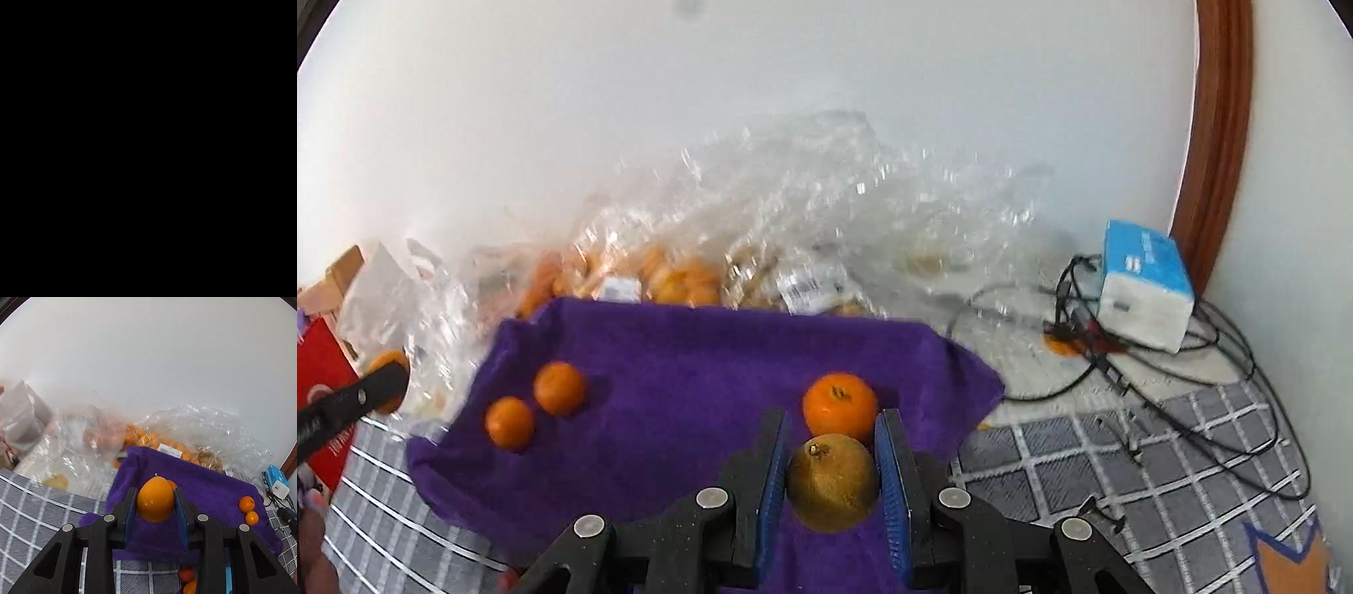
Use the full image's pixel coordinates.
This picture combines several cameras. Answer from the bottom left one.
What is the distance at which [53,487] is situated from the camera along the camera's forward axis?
0.608 feet

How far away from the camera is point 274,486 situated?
0.340 m

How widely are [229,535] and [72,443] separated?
0.268 metres

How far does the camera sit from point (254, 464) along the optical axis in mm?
368

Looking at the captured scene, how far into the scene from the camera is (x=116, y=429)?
0.316 m

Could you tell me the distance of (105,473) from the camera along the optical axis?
247 millimetres

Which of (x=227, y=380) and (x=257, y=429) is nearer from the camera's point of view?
(x=227, y=380)

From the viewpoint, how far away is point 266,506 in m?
0.281

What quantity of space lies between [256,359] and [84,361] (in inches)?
20.39

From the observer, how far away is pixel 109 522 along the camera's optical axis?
70mm

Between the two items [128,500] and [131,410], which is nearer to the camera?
[128,500]

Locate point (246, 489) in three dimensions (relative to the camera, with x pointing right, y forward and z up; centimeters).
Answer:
(25.7, 29.0, -11.2)

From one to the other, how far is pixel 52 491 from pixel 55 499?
0.050 ft

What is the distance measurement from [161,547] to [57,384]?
0.504 m

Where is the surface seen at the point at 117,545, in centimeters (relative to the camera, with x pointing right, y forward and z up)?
(-1.8, 6.1, -5.3)

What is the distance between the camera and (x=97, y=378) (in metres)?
0.355

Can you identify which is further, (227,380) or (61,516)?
(227,380)

